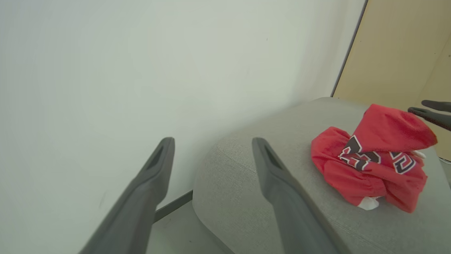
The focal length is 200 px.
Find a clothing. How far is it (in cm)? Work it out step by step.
Pixel: (368, 163)
Endpoints: (356, 205), (384, 107)
Size in pixels = √((384 - 356)² + (205 - 107)²) = 102 px
Real size ≈ 17.2 cm
Depth = focal length · real size / size in pixels = 200 · 17.2 / 102 = 33.7 cm
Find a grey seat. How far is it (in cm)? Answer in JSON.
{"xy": [391, 236], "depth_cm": 28.7}
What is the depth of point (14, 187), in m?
0.315
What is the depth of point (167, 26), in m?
0.408
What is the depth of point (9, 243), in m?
0.336
